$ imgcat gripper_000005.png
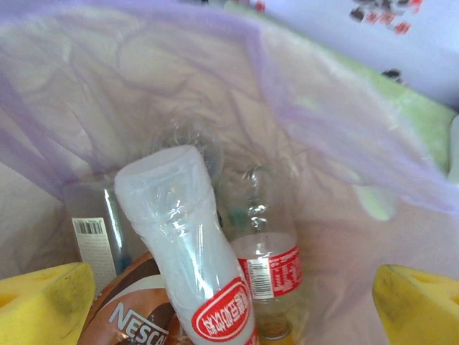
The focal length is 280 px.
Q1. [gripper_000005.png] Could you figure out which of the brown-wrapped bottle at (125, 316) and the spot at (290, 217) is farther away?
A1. the spot at (290, 217)

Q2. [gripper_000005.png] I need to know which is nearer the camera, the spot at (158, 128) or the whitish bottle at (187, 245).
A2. the whitish bottle at (187, 245)

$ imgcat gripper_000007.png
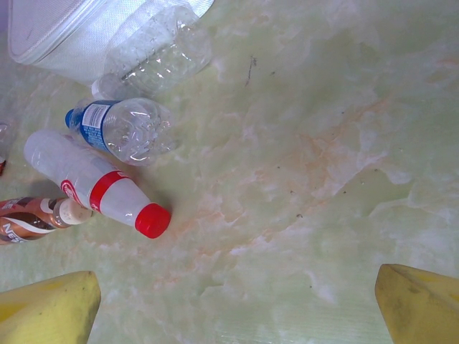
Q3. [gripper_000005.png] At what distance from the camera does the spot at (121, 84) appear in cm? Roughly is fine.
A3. 16 centimeters

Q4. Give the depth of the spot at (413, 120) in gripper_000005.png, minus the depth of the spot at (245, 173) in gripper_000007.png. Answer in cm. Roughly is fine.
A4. 27 centimeters

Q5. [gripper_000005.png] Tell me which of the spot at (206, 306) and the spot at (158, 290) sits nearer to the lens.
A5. the spot at (206, 306)

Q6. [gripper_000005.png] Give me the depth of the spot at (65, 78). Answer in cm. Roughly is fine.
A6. 14 centimeters

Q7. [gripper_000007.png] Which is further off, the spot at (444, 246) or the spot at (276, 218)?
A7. the spot at (276, 218)

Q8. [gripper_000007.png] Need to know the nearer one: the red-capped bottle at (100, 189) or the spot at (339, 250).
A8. the spot at (339, 250)

